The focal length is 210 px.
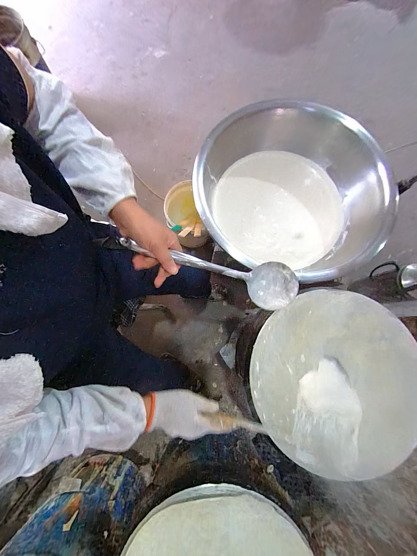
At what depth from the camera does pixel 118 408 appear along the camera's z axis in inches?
13.14

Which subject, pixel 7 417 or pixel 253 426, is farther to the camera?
pixel 253 426

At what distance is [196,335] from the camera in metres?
1.126

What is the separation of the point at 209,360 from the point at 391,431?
76.1 centimetres

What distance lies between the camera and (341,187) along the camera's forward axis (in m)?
0.853

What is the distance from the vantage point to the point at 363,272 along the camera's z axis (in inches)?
57.36

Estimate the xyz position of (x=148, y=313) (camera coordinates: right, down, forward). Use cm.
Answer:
(-30.4, 18.3, 104.3)

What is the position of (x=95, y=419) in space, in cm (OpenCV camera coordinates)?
(-18.0, 22.7, 31.6)

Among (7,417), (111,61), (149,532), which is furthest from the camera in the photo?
(111,61)

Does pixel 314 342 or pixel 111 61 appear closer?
pixel 314 342

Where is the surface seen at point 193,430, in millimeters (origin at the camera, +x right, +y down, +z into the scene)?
(-28, 275, 362)

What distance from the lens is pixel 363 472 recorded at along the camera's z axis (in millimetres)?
421

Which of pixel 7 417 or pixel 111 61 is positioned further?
pixel 111 61

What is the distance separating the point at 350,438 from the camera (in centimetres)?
43.4

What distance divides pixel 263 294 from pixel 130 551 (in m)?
0.540

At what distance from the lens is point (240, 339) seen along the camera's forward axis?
721 mm

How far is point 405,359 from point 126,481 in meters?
0.940

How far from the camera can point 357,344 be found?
47.8 centimetres

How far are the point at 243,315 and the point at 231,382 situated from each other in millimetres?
342

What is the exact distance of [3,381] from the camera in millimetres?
168

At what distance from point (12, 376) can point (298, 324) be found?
0.489 meters

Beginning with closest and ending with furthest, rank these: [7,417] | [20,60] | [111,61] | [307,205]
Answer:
[7,417], [20,60], [307,205], [111,61]

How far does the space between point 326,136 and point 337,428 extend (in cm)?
96.0
